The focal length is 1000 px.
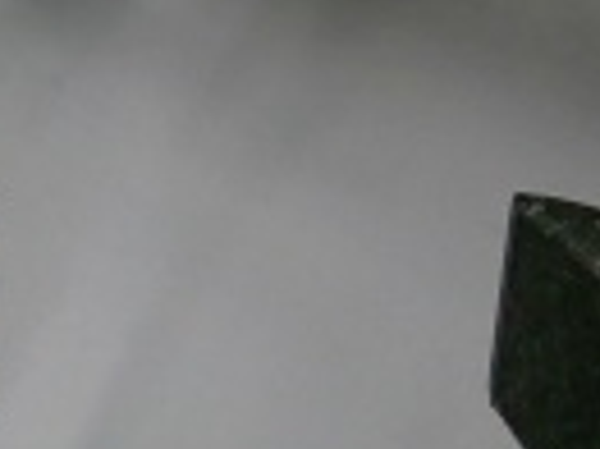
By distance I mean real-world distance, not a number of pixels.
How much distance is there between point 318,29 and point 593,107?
79mm

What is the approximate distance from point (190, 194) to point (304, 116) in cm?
4.0

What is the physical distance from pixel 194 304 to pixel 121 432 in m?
0.03

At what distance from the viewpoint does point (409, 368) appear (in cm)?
22.1

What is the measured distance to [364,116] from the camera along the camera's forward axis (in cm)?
25.4

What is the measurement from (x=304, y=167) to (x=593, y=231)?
0.464 ft

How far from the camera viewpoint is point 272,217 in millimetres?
228

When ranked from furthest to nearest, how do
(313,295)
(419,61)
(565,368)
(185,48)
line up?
(419,61), (185,48), (313,295), (565,368)

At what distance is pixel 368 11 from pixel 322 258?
8.1 centimetres

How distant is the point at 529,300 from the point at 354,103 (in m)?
0.15

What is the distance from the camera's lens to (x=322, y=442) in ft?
0.67

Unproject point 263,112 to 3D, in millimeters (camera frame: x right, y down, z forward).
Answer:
(-10, -27, 243)

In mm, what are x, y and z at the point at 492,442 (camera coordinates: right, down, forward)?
(40, 46, 219)

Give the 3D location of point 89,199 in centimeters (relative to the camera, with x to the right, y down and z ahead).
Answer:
(-4.6, -0.6, 21.3)

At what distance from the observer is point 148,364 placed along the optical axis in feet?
0.65

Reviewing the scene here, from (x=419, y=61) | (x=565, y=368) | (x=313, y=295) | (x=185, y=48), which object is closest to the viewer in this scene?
(x=565, y=368)

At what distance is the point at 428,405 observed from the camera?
21.8 cm

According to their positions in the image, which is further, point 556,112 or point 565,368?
point 556,112

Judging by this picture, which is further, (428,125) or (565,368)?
(428,125)

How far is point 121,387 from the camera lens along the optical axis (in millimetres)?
193

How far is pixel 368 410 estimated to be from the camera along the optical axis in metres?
0.21

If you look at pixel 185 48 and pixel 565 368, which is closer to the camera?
pixel 565 368

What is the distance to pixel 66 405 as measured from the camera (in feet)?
0.61
